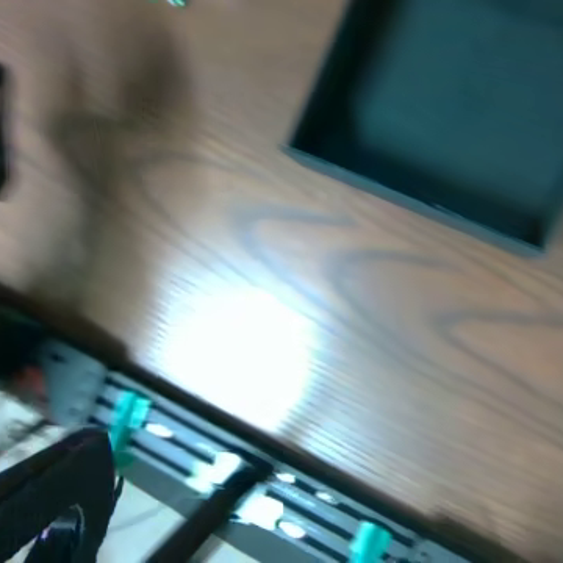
<question>How far away from the fingertips is the box at (460,103)?</question>
<answer>Looks like 0.380 m.</answer>
